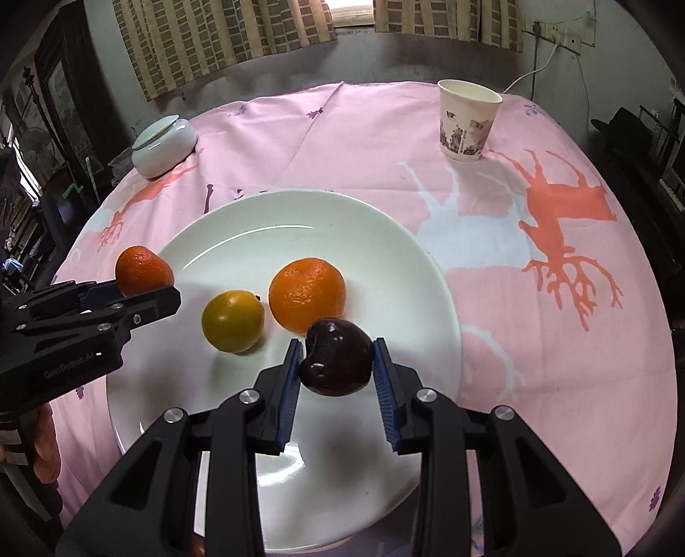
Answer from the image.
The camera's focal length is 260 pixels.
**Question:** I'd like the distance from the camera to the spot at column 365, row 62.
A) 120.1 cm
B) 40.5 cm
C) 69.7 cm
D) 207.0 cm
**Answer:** C

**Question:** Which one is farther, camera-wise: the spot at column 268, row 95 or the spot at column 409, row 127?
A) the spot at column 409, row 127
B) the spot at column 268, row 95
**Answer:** B

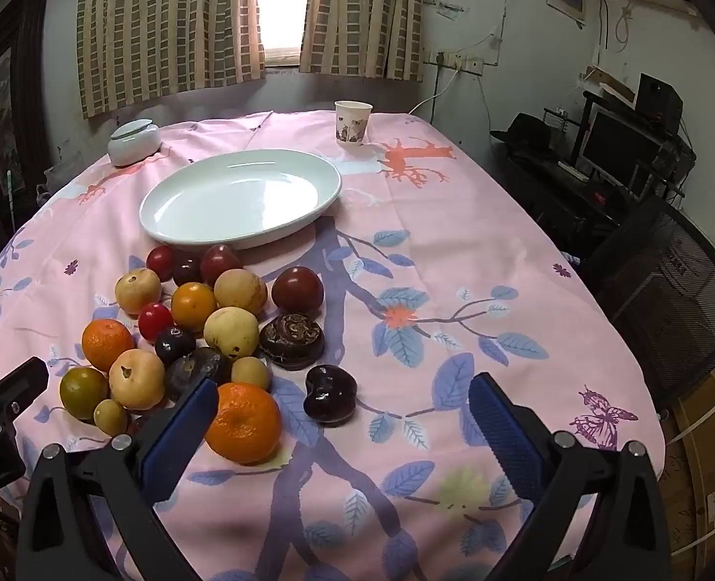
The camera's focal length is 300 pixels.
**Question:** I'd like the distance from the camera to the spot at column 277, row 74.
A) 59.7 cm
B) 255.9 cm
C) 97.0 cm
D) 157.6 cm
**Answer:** C

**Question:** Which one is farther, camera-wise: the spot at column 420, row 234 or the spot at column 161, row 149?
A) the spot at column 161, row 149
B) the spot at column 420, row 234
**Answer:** A

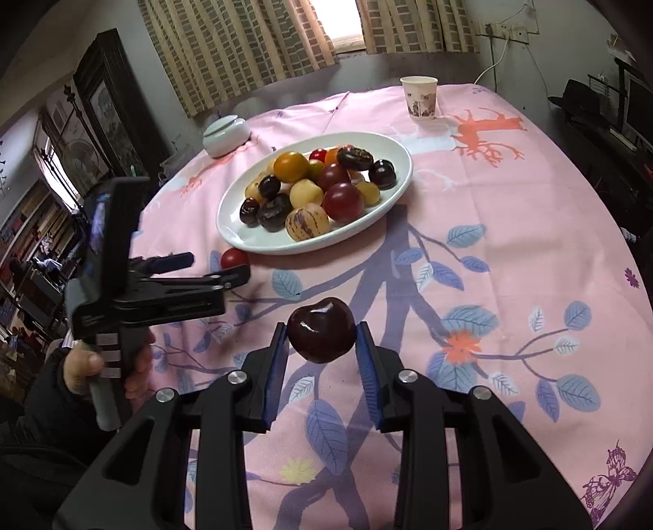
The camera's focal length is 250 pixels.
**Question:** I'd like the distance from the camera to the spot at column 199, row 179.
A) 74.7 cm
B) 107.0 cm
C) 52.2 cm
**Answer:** C

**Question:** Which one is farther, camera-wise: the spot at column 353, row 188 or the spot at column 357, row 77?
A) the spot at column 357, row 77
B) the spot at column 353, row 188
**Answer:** A

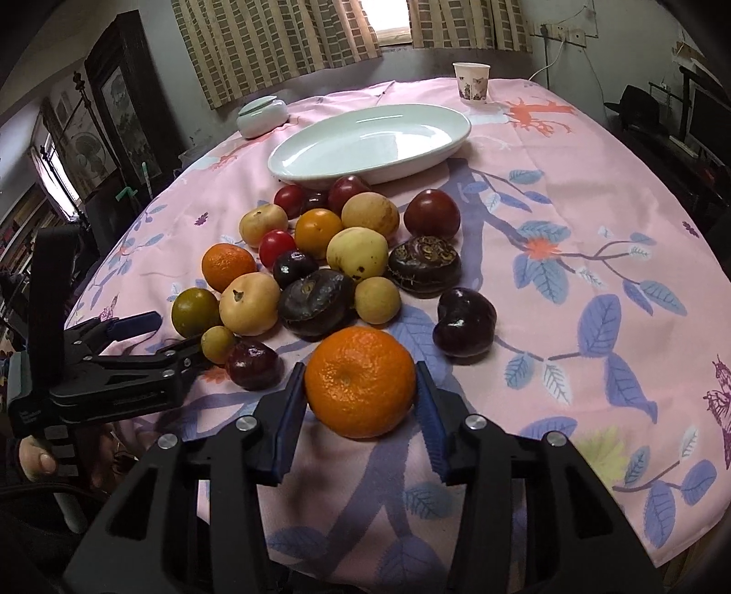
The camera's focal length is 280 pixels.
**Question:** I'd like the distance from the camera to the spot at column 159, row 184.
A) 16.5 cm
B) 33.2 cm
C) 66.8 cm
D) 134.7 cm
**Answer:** D

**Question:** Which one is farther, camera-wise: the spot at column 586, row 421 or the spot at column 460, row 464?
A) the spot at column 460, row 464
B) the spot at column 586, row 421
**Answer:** B

